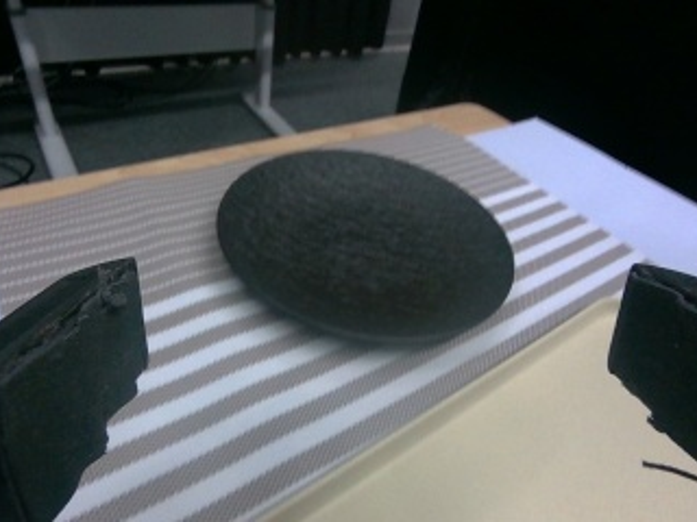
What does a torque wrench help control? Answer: How tightly a fastener is turned.
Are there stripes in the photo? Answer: Yes, there are.
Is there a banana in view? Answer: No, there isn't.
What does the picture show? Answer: A dark, round, plate-like object rests on a striped mat on a table, with a gripper's black fingers at the sides of the view.
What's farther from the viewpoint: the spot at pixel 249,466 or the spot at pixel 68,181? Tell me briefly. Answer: The spot at pixel 68,181, I'd say.
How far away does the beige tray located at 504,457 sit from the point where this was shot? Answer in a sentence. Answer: I'd estimate 24.2cm.
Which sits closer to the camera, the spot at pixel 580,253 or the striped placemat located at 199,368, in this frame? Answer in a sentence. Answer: The closer one is the striped placemat located at 199,368.
